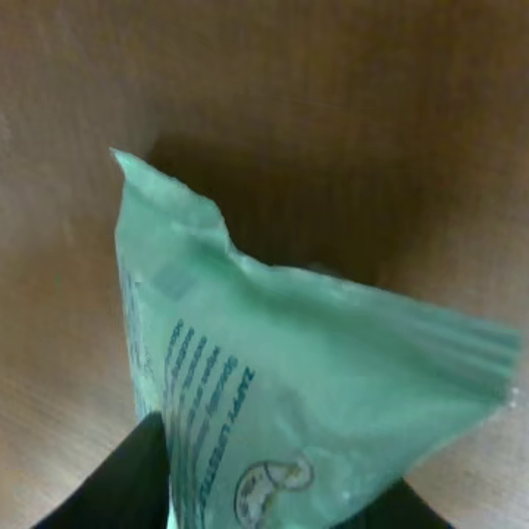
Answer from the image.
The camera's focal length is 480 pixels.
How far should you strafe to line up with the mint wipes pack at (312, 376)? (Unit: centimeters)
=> Right by 1.1 centimeters.
